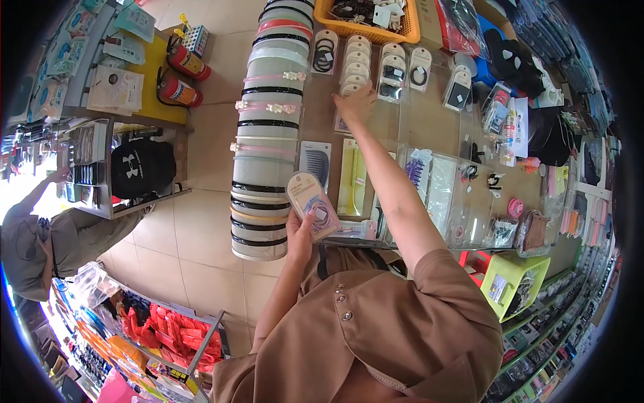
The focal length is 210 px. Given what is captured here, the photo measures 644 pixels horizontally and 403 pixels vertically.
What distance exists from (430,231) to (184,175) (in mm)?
1449

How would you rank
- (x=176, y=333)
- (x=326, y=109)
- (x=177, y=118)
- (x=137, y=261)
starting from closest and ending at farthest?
(x=326, y=109), (x=177, y=118), (x=176, y=333), (x=137, y=261)

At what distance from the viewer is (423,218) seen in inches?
11.42

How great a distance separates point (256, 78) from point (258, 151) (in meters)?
0.164

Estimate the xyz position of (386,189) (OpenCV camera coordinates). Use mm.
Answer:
(130, -23, 350)

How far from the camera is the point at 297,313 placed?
10.29 inches

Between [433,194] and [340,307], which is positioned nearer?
[340,307]

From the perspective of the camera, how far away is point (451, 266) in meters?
0.199

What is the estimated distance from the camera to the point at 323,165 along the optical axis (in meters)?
0.547

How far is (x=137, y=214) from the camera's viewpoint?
1036 millimetres

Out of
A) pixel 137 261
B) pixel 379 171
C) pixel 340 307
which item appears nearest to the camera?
pixel 340 307

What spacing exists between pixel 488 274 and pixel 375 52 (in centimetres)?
135.9

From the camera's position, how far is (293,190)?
1.346 ft

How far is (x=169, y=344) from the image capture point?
1111 mm

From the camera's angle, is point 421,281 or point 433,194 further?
point 433,194

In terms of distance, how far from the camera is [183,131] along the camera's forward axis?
112.8cm

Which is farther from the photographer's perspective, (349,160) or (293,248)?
(349,160)

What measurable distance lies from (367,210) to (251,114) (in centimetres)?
39.3

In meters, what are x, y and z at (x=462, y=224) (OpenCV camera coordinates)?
(0.528, 0.079, 0.587)

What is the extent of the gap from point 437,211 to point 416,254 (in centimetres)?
43.0

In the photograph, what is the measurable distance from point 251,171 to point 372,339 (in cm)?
36.7

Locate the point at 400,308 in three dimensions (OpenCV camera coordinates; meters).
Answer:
(0.099, 0.120, 0.195)

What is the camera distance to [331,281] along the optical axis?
0.352 m
